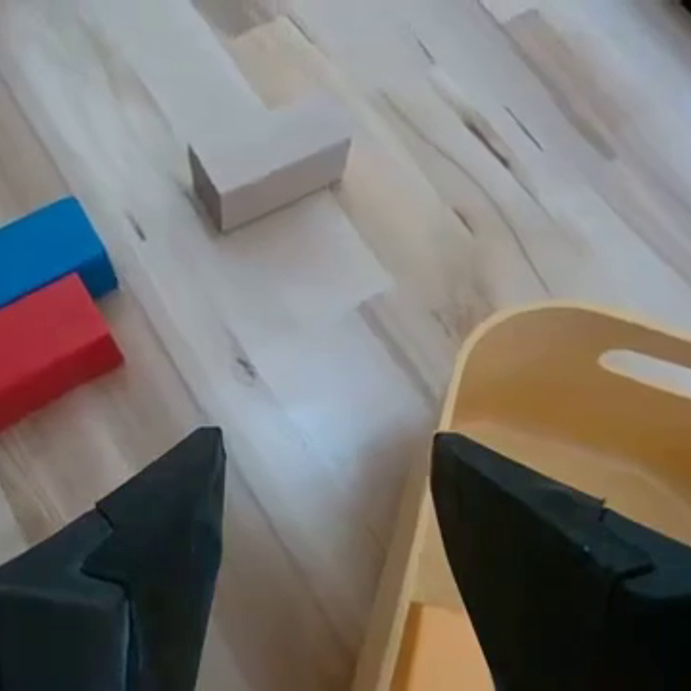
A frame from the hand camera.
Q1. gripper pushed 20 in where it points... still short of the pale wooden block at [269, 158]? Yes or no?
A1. no

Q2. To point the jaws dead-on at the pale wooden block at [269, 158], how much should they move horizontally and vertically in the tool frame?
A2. left 0.5 in, up 1.6 in

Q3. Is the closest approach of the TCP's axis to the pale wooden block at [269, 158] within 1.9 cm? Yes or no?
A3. no

